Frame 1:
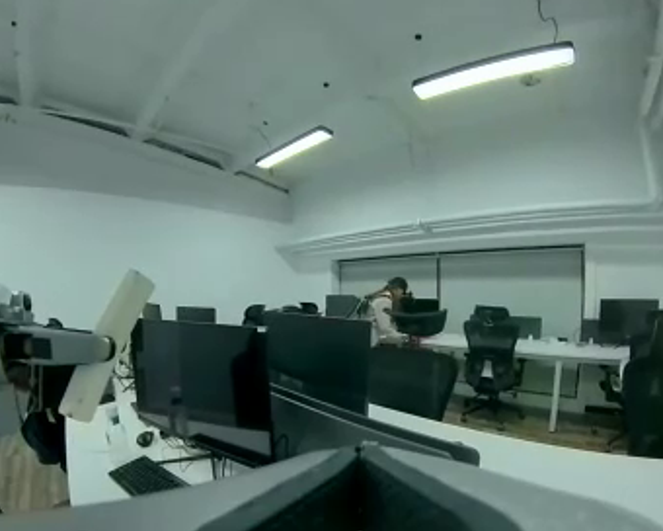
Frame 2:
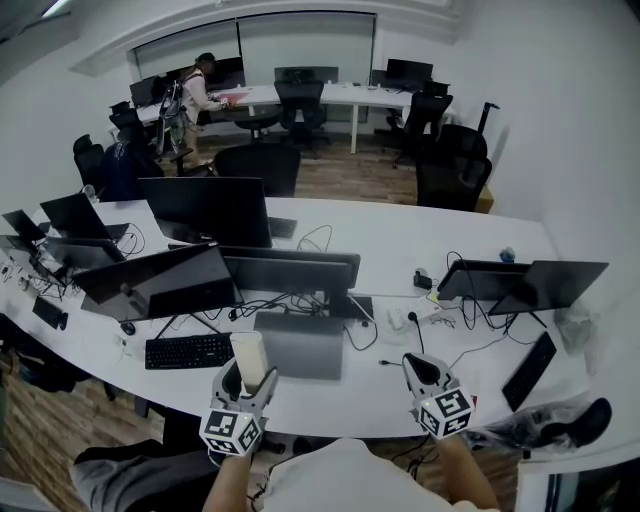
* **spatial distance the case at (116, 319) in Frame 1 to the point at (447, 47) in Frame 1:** 3.08 m.
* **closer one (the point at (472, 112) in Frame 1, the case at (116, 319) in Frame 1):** The case at (116, 319) in Frame 1.
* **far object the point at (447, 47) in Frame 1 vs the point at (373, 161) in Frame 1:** The point at (373, 161) in Frame 1.
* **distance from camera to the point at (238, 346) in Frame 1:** 0.68 m.
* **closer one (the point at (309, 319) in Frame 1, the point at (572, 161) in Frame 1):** The point at (309, 319) in Frame 1.
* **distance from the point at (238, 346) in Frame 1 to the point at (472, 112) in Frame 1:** 3.51 m.
